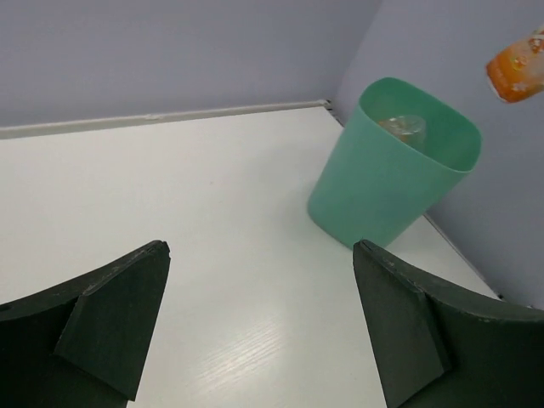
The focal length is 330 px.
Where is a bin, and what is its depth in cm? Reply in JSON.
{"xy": [374, 196], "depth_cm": 54.8}
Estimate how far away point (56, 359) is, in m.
0.074
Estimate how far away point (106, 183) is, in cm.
58.3
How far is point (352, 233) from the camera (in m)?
0.628
